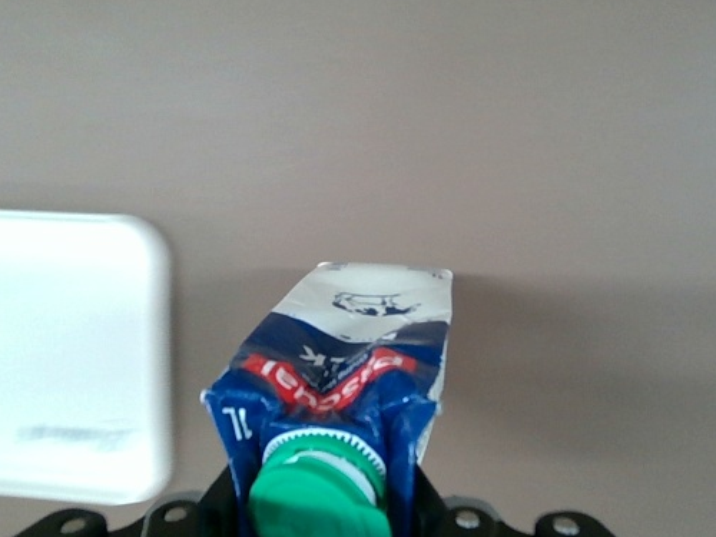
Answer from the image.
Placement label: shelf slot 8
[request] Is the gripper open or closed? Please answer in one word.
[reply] Open
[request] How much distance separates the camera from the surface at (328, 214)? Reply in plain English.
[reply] Estimated at 38.3 centimetres.
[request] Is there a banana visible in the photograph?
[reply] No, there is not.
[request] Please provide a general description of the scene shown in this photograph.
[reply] A carton with blue, white and red packaging and a green screw cap stands upside-down in the view, near the dark parts at the bottom edge. A white object with rounded corners is at the left. The background is a plain greyish-beige surface with a soft shadow to the right of the carton.
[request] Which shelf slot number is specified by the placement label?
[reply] Slot 8
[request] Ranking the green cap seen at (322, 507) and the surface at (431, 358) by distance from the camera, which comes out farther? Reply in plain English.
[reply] Looks like the surface at (431, 358).
